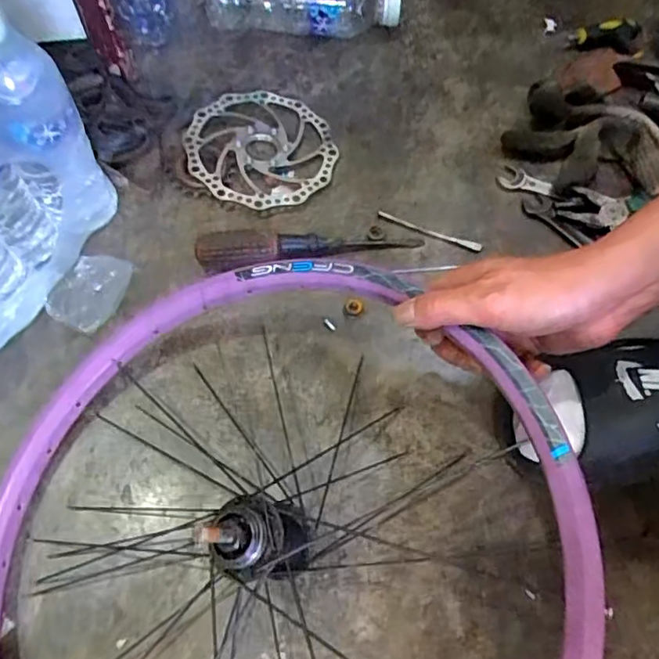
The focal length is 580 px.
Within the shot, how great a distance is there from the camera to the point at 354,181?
60.3 cm

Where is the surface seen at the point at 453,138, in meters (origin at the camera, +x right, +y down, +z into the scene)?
(0.133, -0.205, 0.629)

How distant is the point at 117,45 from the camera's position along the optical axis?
1.906ft

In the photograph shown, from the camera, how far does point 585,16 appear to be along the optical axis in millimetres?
729

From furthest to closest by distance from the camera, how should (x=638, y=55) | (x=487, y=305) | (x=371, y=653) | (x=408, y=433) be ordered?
(x=638, y=55) → (x=408, y=433) → (x=371, y=653) → (x=487, y=305)

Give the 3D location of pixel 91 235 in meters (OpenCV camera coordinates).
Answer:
(-0.225, -0.089, 0.555)

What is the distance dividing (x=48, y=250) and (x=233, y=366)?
0.21 m

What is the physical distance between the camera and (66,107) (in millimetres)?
453

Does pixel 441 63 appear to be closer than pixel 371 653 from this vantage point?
No

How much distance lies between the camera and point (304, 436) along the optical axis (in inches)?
19.41

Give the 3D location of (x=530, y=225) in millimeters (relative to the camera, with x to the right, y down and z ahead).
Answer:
(198, -102, 577)

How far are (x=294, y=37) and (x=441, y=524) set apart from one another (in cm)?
54.3

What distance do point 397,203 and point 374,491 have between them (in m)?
0.28

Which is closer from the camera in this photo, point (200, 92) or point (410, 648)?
point (410, 648)

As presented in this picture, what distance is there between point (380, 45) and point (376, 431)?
17.86 inches

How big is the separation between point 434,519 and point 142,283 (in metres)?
0.34

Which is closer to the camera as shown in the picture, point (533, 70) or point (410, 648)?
point (410, 648)

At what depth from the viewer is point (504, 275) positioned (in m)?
0.35

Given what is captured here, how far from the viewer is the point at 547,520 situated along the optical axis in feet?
1.54

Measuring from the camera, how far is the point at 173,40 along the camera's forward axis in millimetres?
657

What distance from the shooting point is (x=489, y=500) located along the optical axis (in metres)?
0.48

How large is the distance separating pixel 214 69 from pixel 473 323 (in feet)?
1.53

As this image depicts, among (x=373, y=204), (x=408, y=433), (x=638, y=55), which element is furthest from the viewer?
(x=638, y=55)
